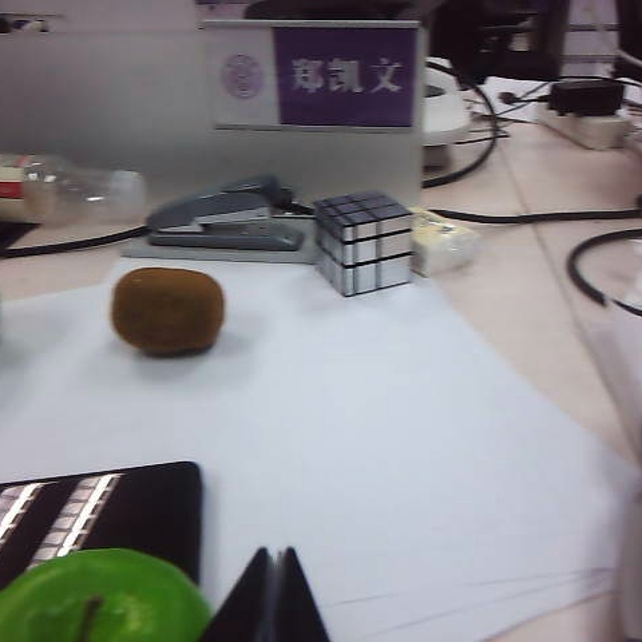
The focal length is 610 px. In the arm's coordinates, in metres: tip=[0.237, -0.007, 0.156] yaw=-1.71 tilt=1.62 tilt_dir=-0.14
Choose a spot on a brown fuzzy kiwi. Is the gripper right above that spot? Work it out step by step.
Brown fuzzy kiwi: at (166, 312)
Spot straight below the gripper: below the picture
Error right in the picture ≈ -0.100 m
Error up in the picture ≈ 0.256 m
Picture right, in the arm's axes = (cos(yaw), sin(yaw)) = (cos(-1.71), sin(-1.71)) = (-0.139, -0.990)
Picture up, in the arm's axes = (-sin(yaw), cos(yaw)) = (0.990, -0.139)
Move = error right × picture right + error up × picture up = -0.100 × (-0.139, -0.990) + 0.256 × (0.990, -0.139) = (0.267, 0.063) m
Goal = tip + move = (0.237, -0.007) + (0.267, 0.063) = (0.504, 0.056) m
Length of the move = √(0.267² + 0.063²) = 0.274 m
Lined up (within 0.02 m)? 0.274 ≥ 0.02, so no
